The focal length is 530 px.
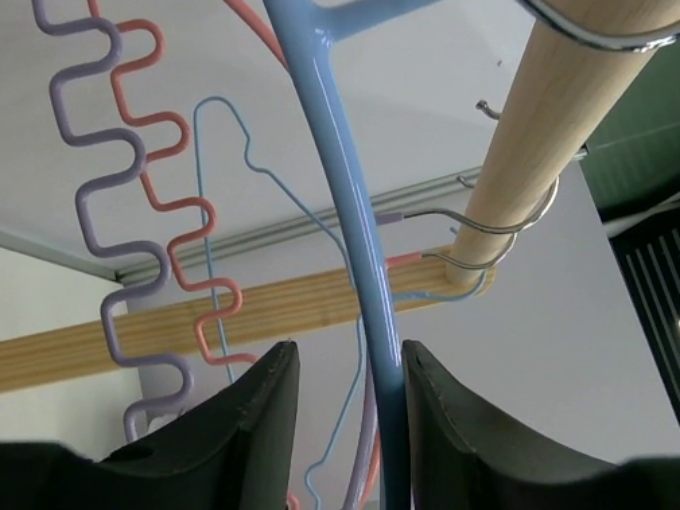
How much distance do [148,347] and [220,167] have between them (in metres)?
0.356

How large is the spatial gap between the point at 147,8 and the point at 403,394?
17.13 inches

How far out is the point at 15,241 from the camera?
75.9cm

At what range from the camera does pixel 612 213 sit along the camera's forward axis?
265.0cm

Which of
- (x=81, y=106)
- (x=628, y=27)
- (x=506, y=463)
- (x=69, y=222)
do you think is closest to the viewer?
(x=506, y=463)

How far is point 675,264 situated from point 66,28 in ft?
10.086

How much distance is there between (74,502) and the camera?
3.9 cm

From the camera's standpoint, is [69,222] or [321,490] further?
[321,490]

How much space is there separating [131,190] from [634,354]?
88.9cm

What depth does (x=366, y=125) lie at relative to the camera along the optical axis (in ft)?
2.428

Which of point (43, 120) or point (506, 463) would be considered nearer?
point (506, 463)

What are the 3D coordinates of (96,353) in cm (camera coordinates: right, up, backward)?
(-21.7, -8.8, -46.4)

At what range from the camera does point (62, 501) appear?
0.123 feet

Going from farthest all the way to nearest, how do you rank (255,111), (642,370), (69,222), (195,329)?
(642,370) → (69,222) → (255,111) → (195,329)

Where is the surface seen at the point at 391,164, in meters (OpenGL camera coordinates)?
(0.088, 0.153, -0.905)

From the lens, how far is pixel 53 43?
448mm

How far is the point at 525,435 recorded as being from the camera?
8.2 centimetres

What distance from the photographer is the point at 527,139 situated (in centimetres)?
16.2

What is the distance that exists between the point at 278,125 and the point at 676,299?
2.900 metres

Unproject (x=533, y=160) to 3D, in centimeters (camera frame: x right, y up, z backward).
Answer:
(6.3, 3.1, -17.2)

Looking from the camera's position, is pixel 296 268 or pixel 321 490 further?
pixel 296 268

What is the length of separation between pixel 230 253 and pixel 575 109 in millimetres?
970

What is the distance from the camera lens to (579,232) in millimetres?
989
